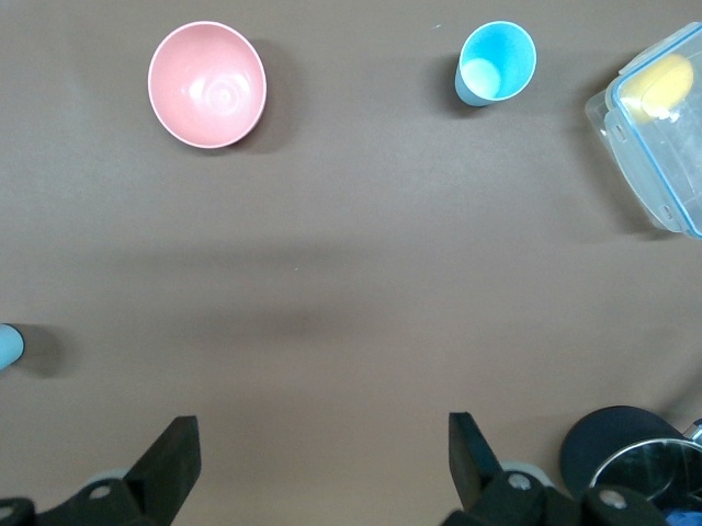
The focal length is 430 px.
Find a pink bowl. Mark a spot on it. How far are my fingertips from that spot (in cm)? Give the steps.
Where the fingertips would meet: pixel (325, 419), depth ≈ 16.4 cm
Pink bowl: pixel (205, 70), depth ≈ 49.8 cm
Forward = object depth − fingertip depth = 49.8 − 16.4 = 33.4 cm
Right of the fingertips ≈ -16.4 cm
Down from the fingertips ≈ -28.9 cm
Straight-line distance = √(forward² + right² + down²) = √(33.4² + (-16.4)² + (-28.9)²) = 47.1 cm
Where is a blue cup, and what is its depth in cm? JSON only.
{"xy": [496, 68], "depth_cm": 49.4}
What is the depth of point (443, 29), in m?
0.496
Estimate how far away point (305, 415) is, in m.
0.583
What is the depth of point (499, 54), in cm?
47.2
